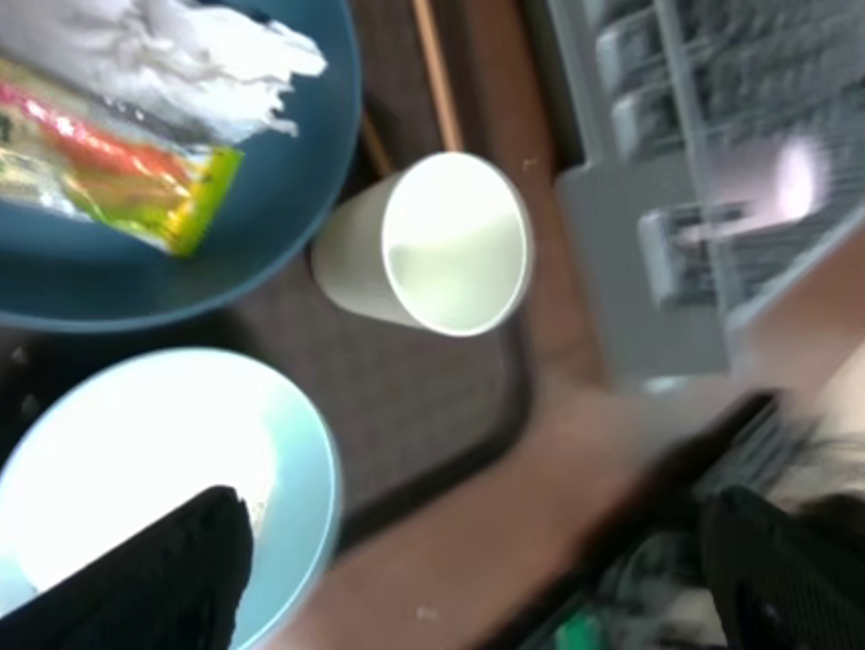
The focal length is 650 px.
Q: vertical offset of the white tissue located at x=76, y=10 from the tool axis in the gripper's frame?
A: Up by 62 mm
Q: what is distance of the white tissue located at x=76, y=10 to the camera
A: 230 mm
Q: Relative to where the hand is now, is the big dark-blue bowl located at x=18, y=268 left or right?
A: Left
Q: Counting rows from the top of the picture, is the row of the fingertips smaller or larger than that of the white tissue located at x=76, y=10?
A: Larger
